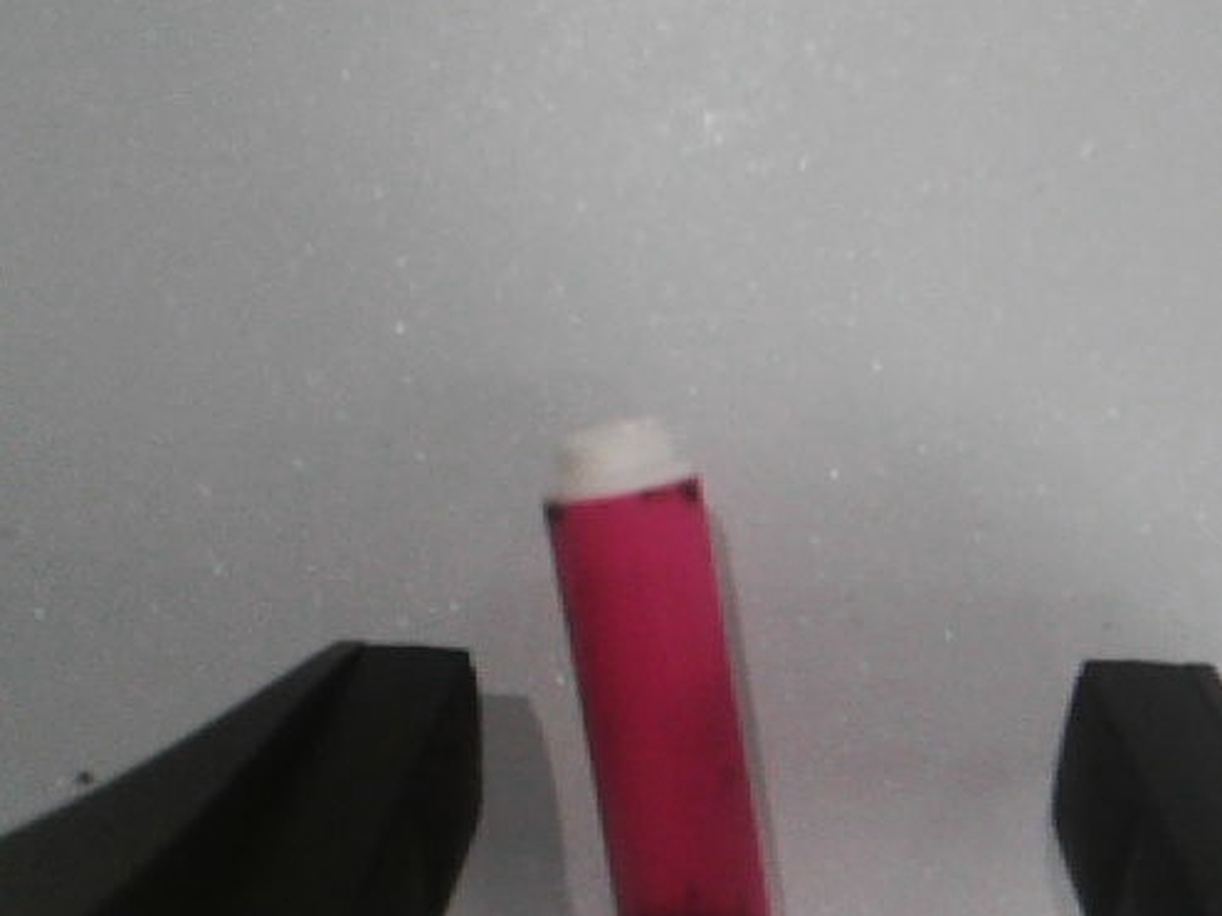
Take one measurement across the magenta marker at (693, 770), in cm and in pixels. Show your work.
Actual size ≈ 1.5 cm
Endpoints: (597, 787), (745, 762)
Apparent size = √((745 - 597)² + (787 - 762)²) = 150 px
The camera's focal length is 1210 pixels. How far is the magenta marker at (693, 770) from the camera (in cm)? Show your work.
Distance from the camera = focal length · actual size / apparent size = 1210 · 1.5 / 150 = 12.1 cm
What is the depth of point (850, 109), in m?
0.124
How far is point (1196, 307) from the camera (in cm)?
12.4
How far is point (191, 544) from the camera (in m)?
0.129
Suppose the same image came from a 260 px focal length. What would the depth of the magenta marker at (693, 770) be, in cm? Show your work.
Distance from the camera = focal length · actual size / apparent size = 260 · 1.5 / 150 = 2.6 cm
